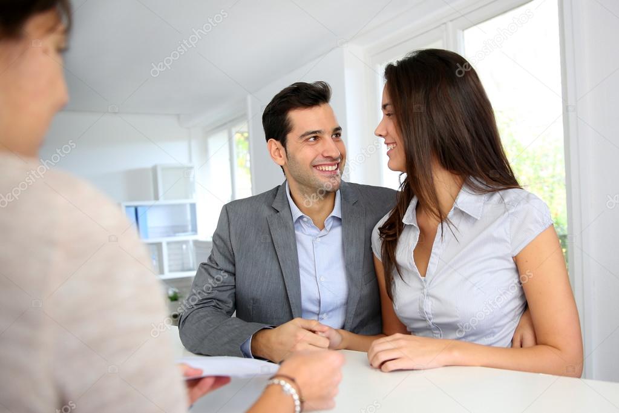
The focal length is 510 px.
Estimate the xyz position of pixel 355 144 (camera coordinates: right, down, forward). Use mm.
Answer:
(471, -635, 5270)

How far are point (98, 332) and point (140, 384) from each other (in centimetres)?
7

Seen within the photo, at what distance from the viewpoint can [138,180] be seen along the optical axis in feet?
28.7

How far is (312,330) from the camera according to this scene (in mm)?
1694

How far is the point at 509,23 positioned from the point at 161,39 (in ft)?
10.2

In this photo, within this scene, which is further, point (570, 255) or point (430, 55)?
point (570, 255)

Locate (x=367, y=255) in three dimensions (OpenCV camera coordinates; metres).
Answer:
(0.25, 0.21, 2.24)

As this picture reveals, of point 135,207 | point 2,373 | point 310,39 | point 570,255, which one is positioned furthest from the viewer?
point 135,207

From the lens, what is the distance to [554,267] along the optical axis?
1.52 meters

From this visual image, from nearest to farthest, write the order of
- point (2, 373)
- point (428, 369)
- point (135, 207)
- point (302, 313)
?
point (2, 373)
point (428, 369)
point (302, 313)
point (135, 207)

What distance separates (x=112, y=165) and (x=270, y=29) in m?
4.91

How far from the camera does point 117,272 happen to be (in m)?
0.43

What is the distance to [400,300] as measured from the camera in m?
1.82

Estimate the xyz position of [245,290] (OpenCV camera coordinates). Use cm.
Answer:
(-28, 37, 225)

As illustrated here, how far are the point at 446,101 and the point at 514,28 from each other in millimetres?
2349

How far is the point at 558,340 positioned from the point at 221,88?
6.08 meters

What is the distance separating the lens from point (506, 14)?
3.76 metres

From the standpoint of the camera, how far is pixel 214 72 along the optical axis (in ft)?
20.0

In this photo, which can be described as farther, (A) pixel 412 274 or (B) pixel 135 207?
(B) pixel 135 207

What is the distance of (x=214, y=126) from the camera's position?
8.74 metres

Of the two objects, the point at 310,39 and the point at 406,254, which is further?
the point at 310,39

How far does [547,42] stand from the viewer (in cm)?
341

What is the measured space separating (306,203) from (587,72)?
1.85m
